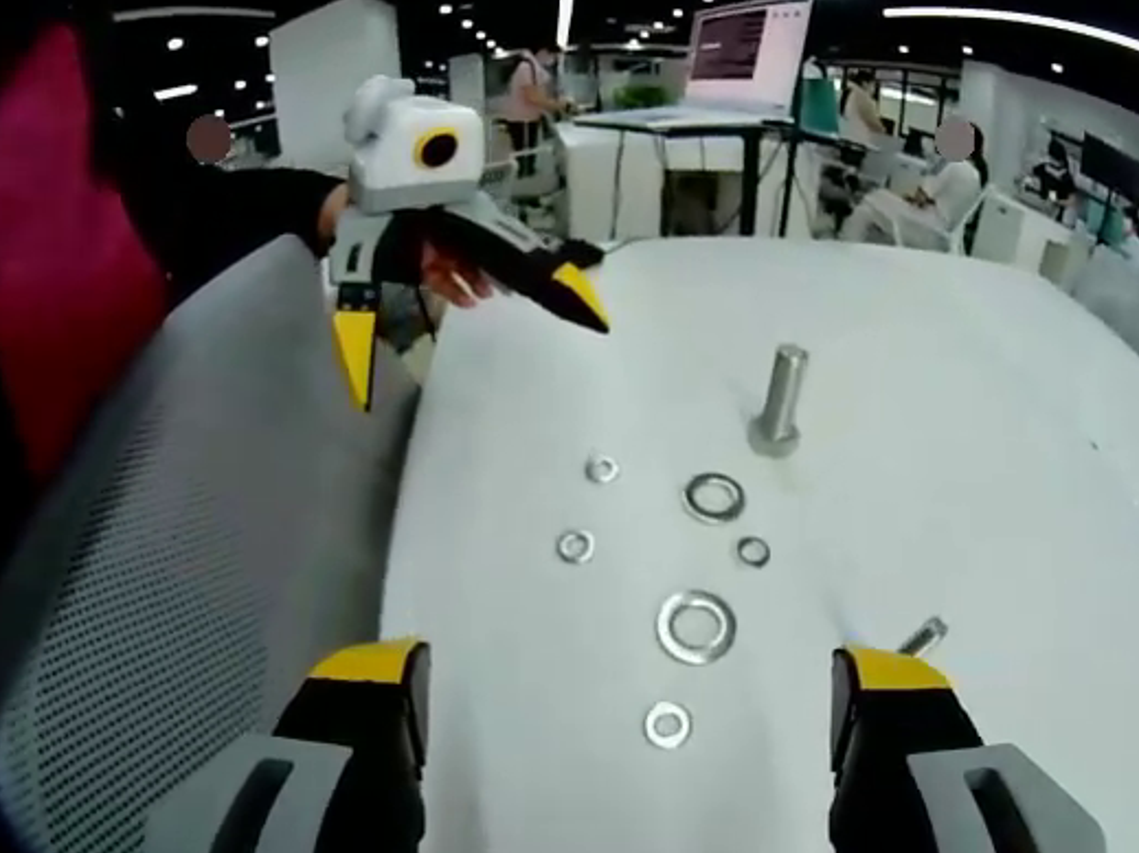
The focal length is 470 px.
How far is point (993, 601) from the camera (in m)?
0.184
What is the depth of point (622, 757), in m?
0.153
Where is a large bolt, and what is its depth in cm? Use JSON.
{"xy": [773, 428], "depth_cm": 26.4}
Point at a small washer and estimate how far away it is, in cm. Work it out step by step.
Location: (705, 483)
Edge pixels: (683, 497), (745, 497)
Apparent size = 745 - 683 = 62 px
Real size ≈ 3.5 cm
Distance = focal length × real size / apparent size = 470 × 3.5 / 62 = 26.5 cm
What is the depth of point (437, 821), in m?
0.130
